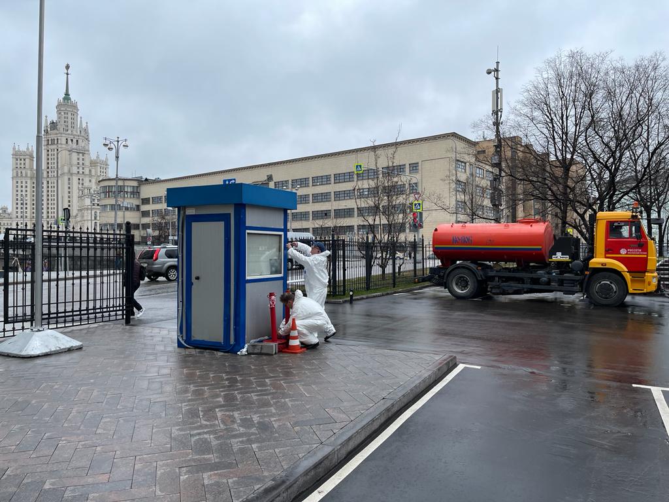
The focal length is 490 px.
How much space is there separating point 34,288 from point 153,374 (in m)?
4.54

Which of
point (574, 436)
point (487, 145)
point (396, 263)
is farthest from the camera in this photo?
point (487, 145)

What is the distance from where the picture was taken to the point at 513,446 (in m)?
4.44

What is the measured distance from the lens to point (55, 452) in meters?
4.02

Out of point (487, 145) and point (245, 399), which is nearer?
point (245, 399)

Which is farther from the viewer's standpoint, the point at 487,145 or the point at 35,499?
the point at 487,145

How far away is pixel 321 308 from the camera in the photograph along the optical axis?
8414 mm

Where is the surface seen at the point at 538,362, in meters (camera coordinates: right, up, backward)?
(3.26, -1.78, -7.76)

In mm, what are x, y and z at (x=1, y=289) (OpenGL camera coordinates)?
(-14680, -1686, -21438)

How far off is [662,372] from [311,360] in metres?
5.18

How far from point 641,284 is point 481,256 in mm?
4887

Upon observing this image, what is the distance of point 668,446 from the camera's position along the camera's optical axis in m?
4.46

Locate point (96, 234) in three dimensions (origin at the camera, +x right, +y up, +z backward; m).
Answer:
(-4.93, 0.34, -10.06)

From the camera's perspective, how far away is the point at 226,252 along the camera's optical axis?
777cm

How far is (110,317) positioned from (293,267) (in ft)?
35.6

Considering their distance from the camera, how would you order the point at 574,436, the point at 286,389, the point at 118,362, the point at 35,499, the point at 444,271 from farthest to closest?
1. the point at 444,271
2. the point at 118,362
3. the point at 286,389
4. the point at 574,436
5. the point at 35,499

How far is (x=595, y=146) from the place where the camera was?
23.2 meters

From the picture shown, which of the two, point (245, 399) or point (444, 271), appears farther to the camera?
point (444, 271)

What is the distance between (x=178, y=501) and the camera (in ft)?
10.7

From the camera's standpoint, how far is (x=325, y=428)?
457cm

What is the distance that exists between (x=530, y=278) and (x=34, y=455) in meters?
15.5

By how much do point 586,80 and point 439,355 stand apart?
65.0 ft

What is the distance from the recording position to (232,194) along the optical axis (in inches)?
300
